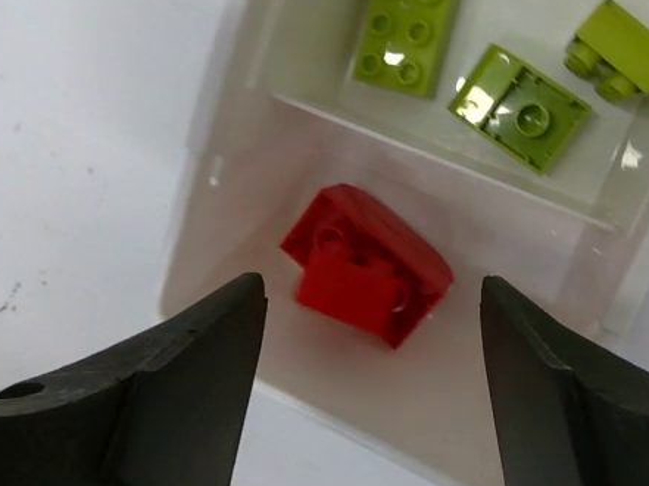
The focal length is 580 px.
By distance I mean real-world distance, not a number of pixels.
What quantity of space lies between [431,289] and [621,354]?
0.09m

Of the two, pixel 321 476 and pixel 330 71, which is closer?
pixel 330 71

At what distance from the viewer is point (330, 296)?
0.670ft

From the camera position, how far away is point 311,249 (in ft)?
0.76

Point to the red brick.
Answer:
[365, 265]

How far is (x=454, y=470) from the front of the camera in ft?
0.59

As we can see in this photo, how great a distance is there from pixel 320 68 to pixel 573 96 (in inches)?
3.89

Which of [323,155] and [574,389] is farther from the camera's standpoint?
[323,155]

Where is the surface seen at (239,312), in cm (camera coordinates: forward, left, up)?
(13.0, 1.8, -1.5)

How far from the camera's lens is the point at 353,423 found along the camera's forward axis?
0.19m

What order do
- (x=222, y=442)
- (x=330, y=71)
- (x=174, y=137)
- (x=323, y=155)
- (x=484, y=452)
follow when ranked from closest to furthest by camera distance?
(x=222, y=442), (x=484, y=452), (x=330, y=71), (x=323, y=155), (x=174, y=137)

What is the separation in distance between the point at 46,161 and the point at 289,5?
0.652ft

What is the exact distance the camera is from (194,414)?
0.341ft

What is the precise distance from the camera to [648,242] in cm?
14.5

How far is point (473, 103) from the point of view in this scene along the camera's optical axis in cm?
21.8

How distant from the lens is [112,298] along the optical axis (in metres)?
0.33

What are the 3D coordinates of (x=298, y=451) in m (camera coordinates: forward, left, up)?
(0.304, 0.013, -0.106)

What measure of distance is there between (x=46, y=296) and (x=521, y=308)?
30.4cm
